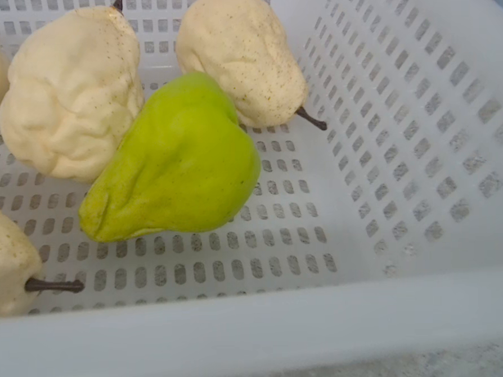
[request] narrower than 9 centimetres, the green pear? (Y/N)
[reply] Y.
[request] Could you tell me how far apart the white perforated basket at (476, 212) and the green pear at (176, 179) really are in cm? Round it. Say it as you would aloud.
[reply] Twelve centimetres.
